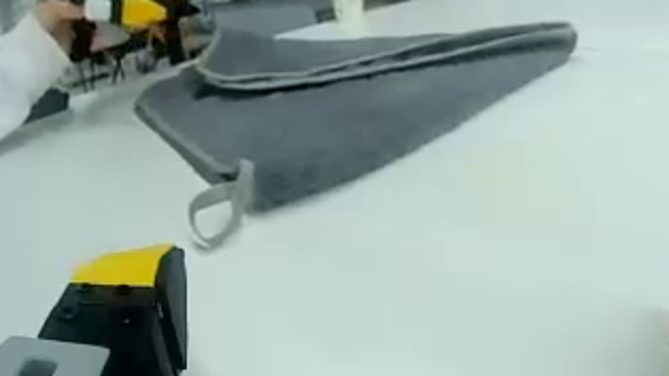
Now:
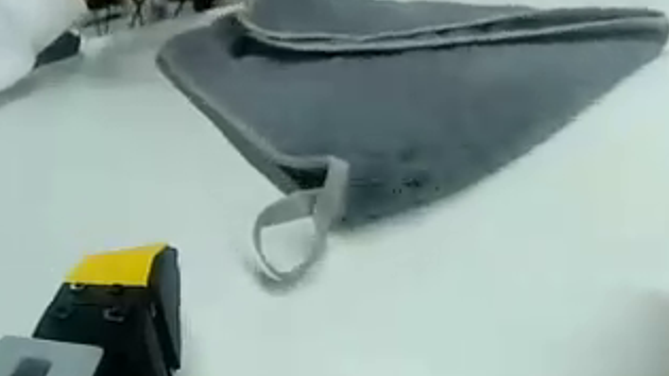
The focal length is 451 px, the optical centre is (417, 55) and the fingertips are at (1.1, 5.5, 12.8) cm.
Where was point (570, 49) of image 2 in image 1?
[474, 67]
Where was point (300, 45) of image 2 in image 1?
[246, 85]
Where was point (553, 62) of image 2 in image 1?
[458, 80]
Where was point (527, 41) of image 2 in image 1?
[437, 63]
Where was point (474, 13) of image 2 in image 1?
[397, 44]
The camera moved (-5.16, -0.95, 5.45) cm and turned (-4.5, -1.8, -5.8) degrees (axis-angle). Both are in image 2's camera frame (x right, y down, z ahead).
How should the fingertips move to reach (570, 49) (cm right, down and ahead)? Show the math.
Same point in image 1: (474, 67)
Lens distortion: too large to triangulate
Depth by eye ≈ 32.4 cm
Right of the camera ≈ 11.5 cm
Down from the camera ≈ -0.4 cm
From the fingertips = (right, down, depth) - fingertips = (11.5, -0.4, 32.4) - (1.1, 5.5, 12.8) = (10.4, -5.9, 19.6) cm
Between the fingers? no
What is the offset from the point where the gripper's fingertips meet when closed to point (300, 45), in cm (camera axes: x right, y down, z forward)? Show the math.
Same point in image 1: (246, 85)
Lens distortion: too large to triangulate
Depth by eye ≈ 32.2 cm
Right of the camera = (x - centre x) · depth / focal length = (300 - 417) · 32.2 / 451 = -8.4 cm
Down from the camera = (y - centre y) · depth / focal length = (45 - 55) · 32.2 / 451 = -0.7 cm
From the fingertips = (right, down, depth) - fingertips = (-8.4, -0.7, 32.2) - (1.1, 5.5, 12.8) = (-9.5, -6.2, 19.4) cm
Between the fingers? no
